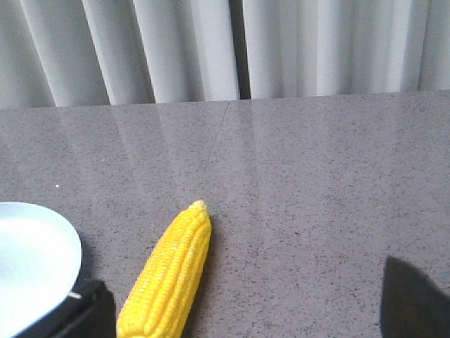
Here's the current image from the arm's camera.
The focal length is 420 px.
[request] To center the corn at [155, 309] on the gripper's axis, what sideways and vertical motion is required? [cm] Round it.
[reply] 7 cm to the left, 12 cm down
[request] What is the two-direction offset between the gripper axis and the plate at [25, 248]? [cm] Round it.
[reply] 24 cm to the left, 15 cm down
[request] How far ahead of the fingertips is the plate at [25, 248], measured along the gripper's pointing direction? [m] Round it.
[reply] 0.31 m
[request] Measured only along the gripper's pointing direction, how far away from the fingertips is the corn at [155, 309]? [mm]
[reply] 165 mm
